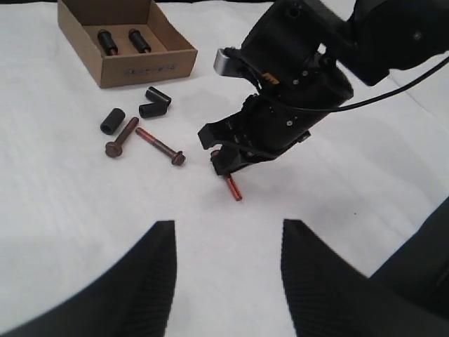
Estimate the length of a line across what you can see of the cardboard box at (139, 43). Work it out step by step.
Real size ~ 16.5 cm
Edges: (71, 43), (189, 43)
Size in pixels = 189 - 71 = 118 px
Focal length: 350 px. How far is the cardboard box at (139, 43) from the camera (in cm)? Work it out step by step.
Depth = focal length * real size / size in pixels = 350 * 16.5 / 118 = 48.9 cm
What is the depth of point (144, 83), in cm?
50.4
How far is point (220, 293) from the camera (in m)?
0.36
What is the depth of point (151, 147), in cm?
43.7
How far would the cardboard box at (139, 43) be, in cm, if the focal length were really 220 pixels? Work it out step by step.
Depth = focal length * real size / size in pixels = 220 * 16.5 / 118 = 30.8 cm
